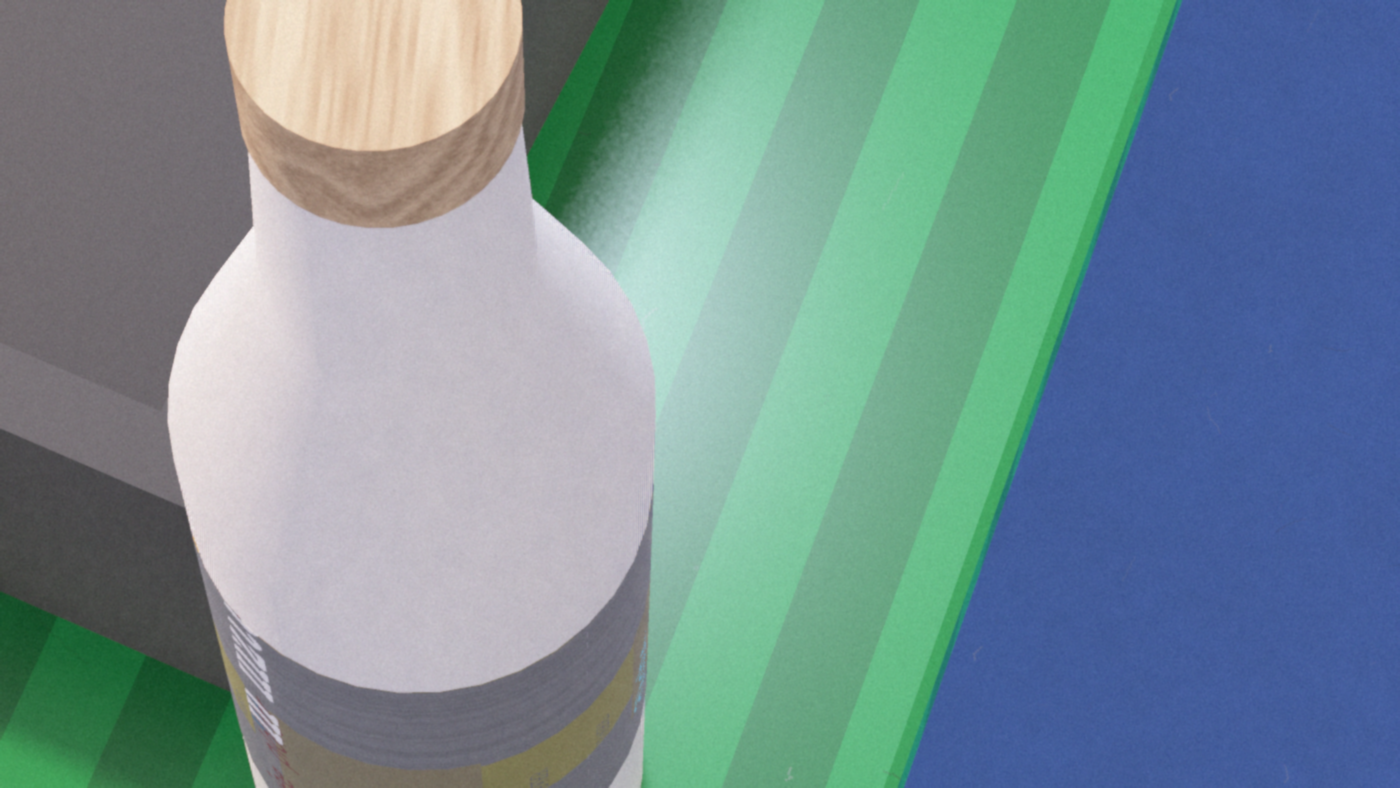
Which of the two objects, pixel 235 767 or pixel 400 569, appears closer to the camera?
pixel 400 569

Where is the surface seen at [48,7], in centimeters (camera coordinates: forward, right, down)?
(64.6, -11.0, -6.5)

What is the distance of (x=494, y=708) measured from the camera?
48.8 cm

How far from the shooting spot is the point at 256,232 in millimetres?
419

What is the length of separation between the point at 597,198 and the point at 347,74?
255 mm

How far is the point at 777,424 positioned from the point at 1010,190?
0.192ft

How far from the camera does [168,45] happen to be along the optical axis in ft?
2.111

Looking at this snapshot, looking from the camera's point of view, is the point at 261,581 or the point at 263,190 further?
the point at 261,581

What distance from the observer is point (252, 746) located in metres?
0.542

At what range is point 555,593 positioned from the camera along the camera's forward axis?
0.463 meters

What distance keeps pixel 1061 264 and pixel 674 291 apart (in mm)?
65

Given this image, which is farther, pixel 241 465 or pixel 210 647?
pixel 210 647

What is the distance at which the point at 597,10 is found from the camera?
0.647m

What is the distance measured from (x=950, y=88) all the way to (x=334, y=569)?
226mm

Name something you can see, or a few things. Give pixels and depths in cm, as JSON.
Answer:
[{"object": "bottle", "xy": [414, 422], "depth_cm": 43.2}]

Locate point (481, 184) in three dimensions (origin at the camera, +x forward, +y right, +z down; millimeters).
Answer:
(395, -23, -22)

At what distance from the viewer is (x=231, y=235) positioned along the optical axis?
2.063ft

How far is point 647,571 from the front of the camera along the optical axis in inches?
19.97
